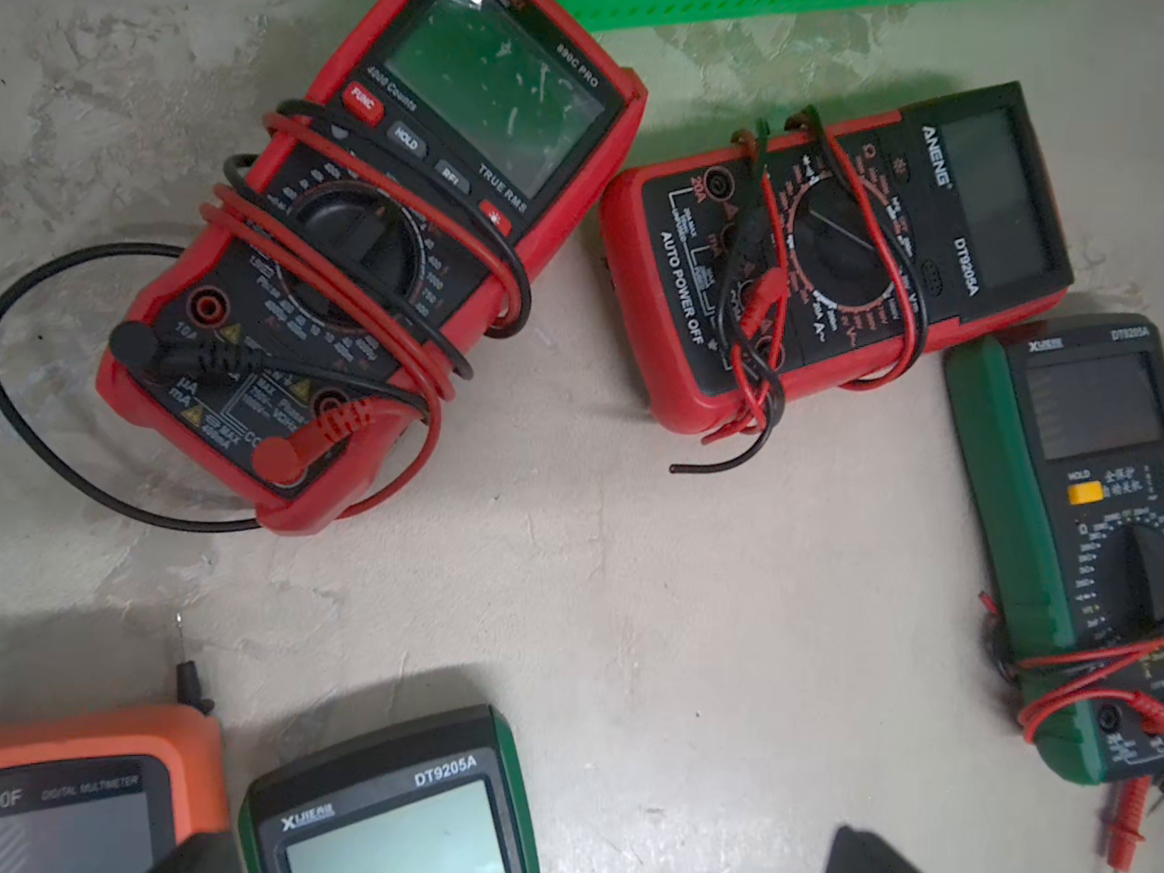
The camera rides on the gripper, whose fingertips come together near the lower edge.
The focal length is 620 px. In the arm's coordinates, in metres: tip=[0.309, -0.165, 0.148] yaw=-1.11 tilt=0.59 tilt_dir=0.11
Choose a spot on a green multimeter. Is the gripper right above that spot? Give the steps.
Green multimeter: pixel (389, 833)
Where the gripper would land: (459, 699)
Offset right in the picture ~ -0.023 m
Offset up in the picture ~ -0.035 m
Picture right, in the arm's axes = (cos(yaw), sin(yaw)) = (cos(-1.11), sin(-1.11)) = (0.445, -0.896)
Picture up, in the arm's axes = (-sin(yaw), cos(yaw)) = (0.896, 0.445)
Move = offset right * picture right + offset up * picture up = -0.023 * (0.445, -0.896) + (-0.035) * (0.896, 0.445) = (-0.042, 0.005) m
Target = tip + move = (0.309, -0.165) + (-0.042, 0.005) = (0.267, -0.160) m
Distance to move = sqrt((-0.042)**2 + 0.005**2) = 0.042 m
Lined up (within 0.02 m)? 0.042 >= 0.02, so no
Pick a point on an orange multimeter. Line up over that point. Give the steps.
Orange multimeter: pixel (13, 821)
Where the gripper would land: (459, 699)
Offset right in the picture ~ -0.115 m
Offset up in the picture ~ -0.018 m
Picture right, in the arm's axes = (cos(yaw), sin(yaw)) = (cos(-1.11), sin(-1.11)) = (0.445, -0.896)
Picture up, in the arm's axes = (-sin(yaw), cos(yaw)) = (0.896, 0.445)
Move = offset right * picture right + offset up * picture up = -0.115 * (0.445, -0.896) + (-0.018) * (0.896, 0.445) = (-0.067, 0.095) m
Target = tip + move = (0.309, -0.165) + (-0.067, 0.095) = (0.242, -0.070) m
Distance to move = sqrt((-0.067)**2 + 0.095**2) = 0.116 m
Lined up to begin with (within 0.02 m)? 0.116 >= 0.02, so no
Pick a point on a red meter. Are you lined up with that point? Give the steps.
Red meter: pixel (444, 156)
Where the gripper would land: (459, 699)
Offset right in the picture ~ -0.009 m
Offset up in the picture ~ 0.151 m
Picture right, in the arm's axes = (cos(yaw), sin(yaw)) = (cos(-1.11), sin(-1.11)) = (0.445, -0.896)
Picture up, in the arm's axes = (-sin(yaw), cos(yaw)) = (0.896, 0.445)
Move = offset right * picture right + offset up * picture up = -0.009 * (0.445, -0.896) + 0.151 * (0.896, 0.445) = (0.131, 0.075) m
Target = tip + move = (0.309, -0.165) + (0.131, 0.075) = (0.440, -0.090) m
Distance to move = sqrt(0.131**2 + 0.075**2) = 0.151 m
Lined up (within 0.02 m)? 0.151 >= 0.02, so no
